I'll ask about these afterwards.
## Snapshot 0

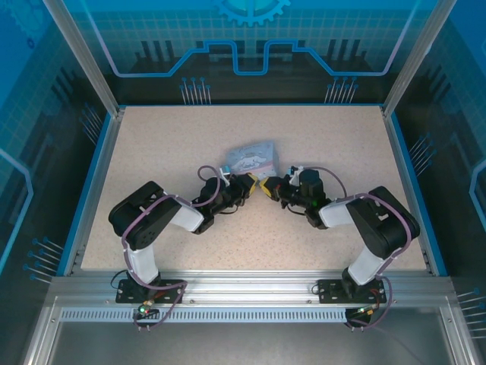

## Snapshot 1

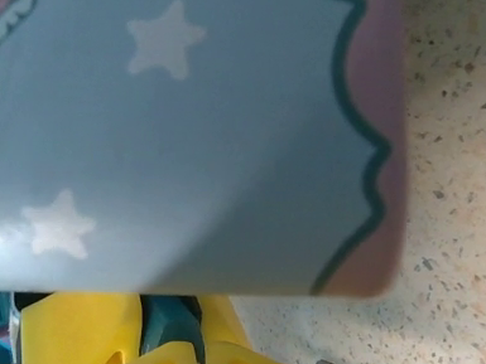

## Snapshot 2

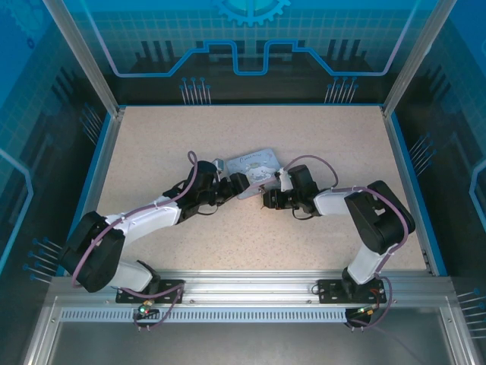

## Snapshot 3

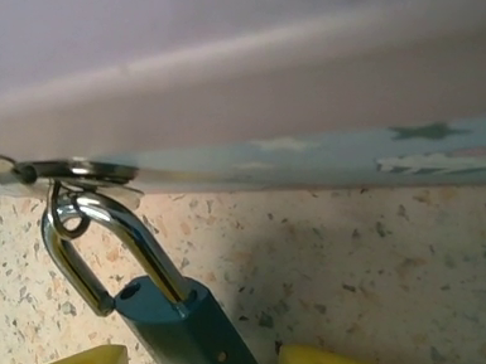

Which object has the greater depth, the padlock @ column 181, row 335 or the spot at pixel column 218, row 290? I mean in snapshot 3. the spot at pixel column 218, row 290
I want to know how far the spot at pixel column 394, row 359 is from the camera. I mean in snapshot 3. I'd say 8.8 centimetres.
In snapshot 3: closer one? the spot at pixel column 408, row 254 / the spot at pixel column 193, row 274 It looks like the spot at pixel column 408, row 254 is nearer.
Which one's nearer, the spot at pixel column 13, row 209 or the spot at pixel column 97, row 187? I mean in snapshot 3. Pretty sure it's the spot at pixel column 97, row 187.
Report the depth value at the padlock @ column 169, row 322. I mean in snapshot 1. Its depth is about 9.7 centimetres.
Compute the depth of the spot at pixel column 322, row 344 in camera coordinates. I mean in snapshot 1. That's 26.4 centimetres.
